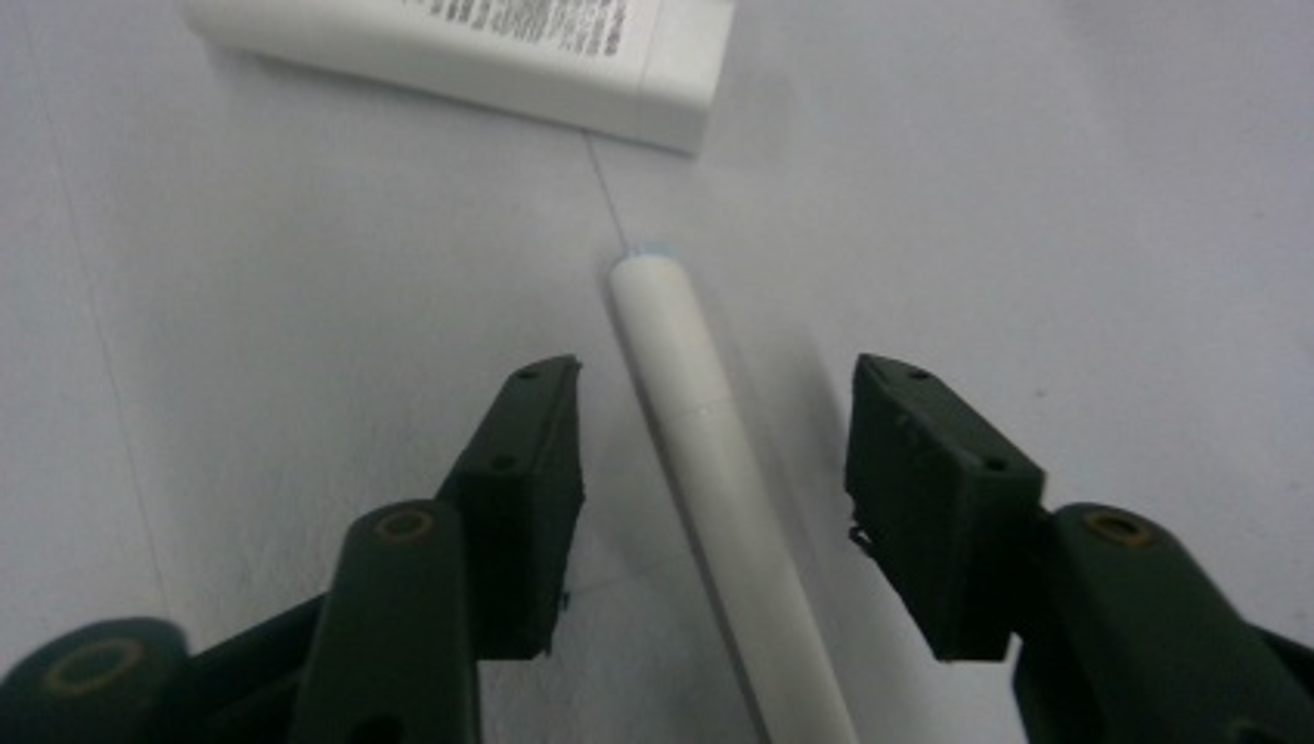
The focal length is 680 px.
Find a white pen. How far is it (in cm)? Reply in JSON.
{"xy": [698, 420], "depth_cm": 10.8}
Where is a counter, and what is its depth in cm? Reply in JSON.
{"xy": [1089, 187], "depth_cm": 12.3}
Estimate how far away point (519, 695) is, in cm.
11.1
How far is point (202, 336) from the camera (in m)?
0.118
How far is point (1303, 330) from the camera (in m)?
0.120
